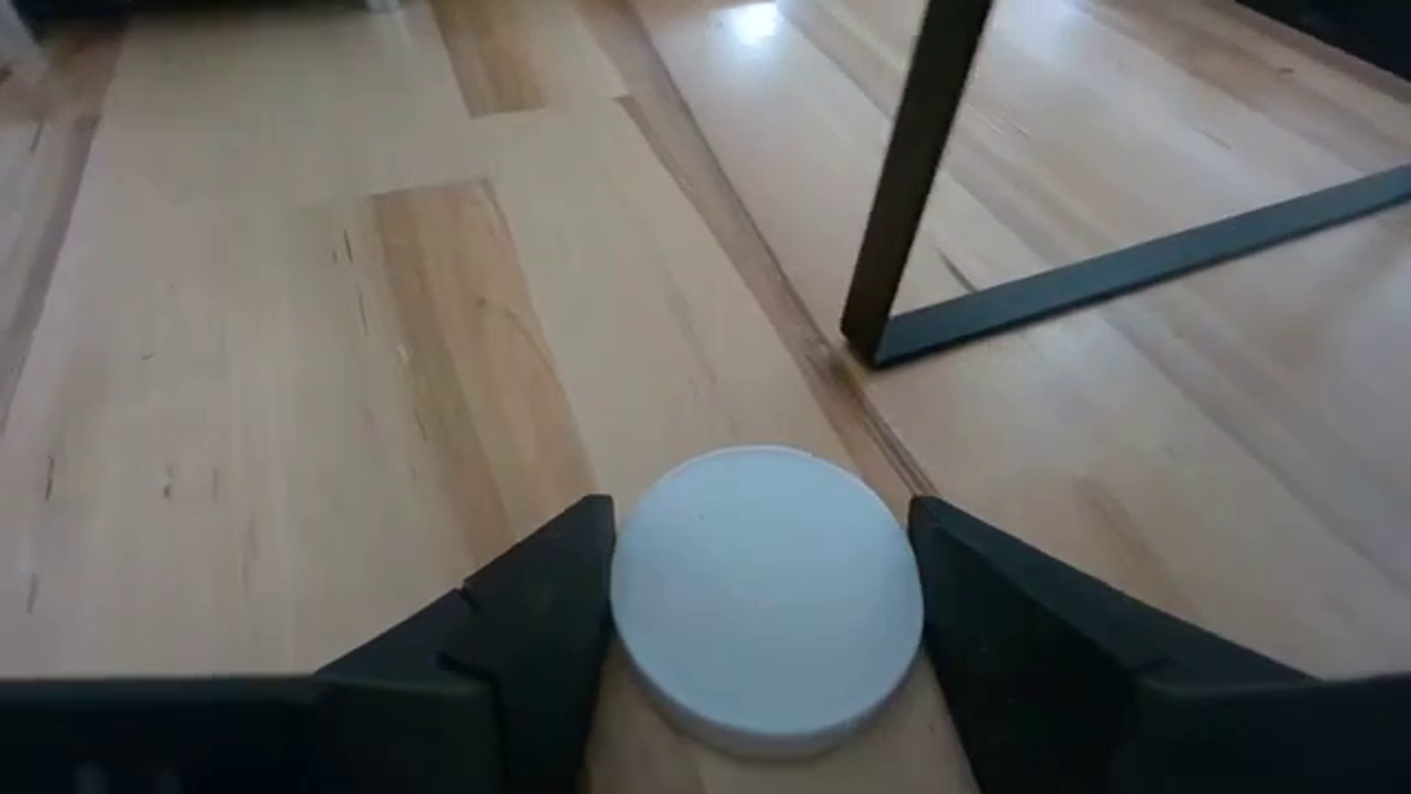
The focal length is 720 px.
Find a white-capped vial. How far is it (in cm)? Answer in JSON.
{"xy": [768, 596], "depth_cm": 8.6}
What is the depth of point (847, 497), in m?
0.094
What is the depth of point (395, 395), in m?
0.108
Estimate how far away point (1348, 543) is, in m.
0.095
